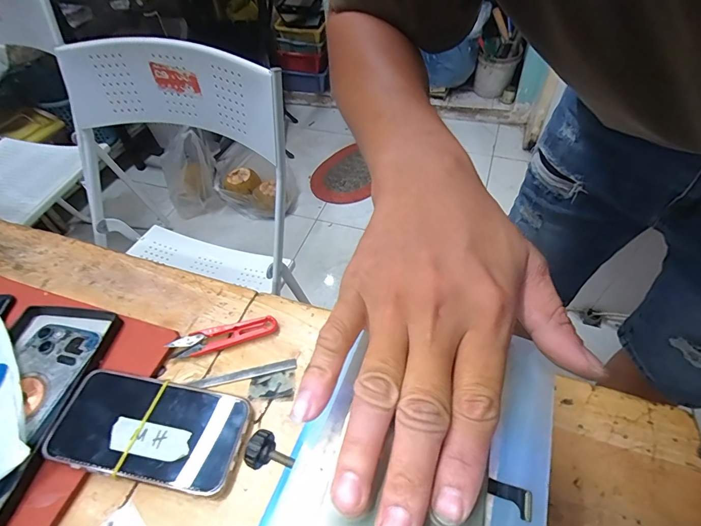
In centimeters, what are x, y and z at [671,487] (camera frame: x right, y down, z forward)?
(23.0, 16.1, 27.6)

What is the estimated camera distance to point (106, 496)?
291mm

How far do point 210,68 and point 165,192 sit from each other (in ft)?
3.477

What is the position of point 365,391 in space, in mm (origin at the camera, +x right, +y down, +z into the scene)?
(7, 58, 172)

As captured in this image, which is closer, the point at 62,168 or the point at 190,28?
the point at 62,168

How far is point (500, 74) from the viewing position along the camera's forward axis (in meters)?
1.638

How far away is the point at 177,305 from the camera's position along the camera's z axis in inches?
15.75

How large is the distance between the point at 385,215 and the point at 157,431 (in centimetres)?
25.2

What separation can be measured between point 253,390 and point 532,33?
0.359 m

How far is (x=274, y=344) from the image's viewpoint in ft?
1.206

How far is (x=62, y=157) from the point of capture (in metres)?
1.022

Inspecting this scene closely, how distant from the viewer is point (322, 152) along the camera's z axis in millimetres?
1748

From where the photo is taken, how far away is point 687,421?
30.2 cm

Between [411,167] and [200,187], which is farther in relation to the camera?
[200,187]

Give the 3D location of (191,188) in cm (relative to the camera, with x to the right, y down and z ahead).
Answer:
(-56.1, -26.3, 135.8)

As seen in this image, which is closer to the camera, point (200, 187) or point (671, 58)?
point (671, 58)

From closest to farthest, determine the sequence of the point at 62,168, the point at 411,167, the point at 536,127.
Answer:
1. the point at 411,167
2. the point at 62,168
3. the point at 536,127

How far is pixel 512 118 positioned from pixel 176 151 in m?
1.388

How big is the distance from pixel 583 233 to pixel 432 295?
0.499 metres

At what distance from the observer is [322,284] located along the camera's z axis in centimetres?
125.7

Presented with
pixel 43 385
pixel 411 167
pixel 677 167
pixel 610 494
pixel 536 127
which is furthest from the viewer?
pixel 536 127

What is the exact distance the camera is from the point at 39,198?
923 mm

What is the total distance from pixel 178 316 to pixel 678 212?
58.1 cm
